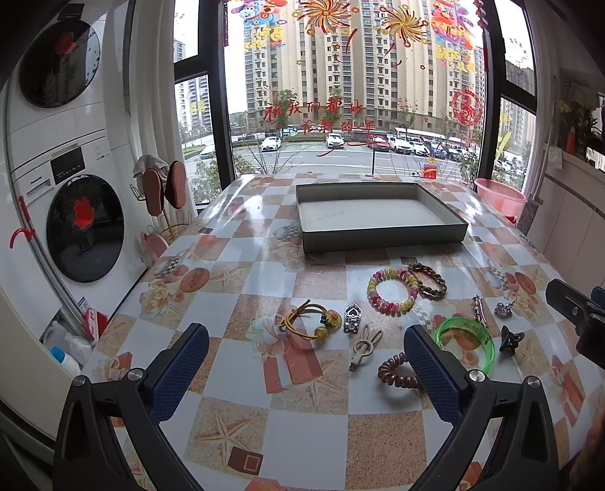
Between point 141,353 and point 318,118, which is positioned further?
point 318,118

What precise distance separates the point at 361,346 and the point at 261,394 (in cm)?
10.2

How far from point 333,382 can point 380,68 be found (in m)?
1.47

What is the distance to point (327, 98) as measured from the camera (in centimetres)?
109.4

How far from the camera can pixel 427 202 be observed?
456 mm

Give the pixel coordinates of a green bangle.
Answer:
[466, 342]

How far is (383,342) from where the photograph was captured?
8.32 inches

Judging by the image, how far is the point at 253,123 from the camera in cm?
120.3

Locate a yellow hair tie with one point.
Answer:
[310, 321]

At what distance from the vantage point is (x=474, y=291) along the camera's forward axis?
0.25 metres

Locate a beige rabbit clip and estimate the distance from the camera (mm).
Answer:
(364, 346), 205 mm

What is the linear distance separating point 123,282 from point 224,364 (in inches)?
47.73

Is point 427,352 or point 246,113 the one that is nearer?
point 427,352

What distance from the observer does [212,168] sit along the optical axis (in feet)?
4.63

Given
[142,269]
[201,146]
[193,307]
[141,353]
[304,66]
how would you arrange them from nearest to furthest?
1. [141,353]
2. [193,307]
3. [304,66]
4. [142,269]
5. [201,146]

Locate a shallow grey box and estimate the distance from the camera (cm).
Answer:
[382, 236], 31.7 cm

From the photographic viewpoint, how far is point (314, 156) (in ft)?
4.32

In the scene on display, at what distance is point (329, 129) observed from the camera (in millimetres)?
1204

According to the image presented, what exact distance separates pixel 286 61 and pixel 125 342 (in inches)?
56.66

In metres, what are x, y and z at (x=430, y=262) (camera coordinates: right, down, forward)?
(0.184, 0.006, 0.308)

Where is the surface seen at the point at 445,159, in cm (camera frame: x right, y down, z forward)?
(91.1, -64.5, 122.2)

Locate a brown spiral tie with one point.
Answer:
(395, 378)

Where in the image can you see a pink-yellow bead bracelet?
(393, 291)
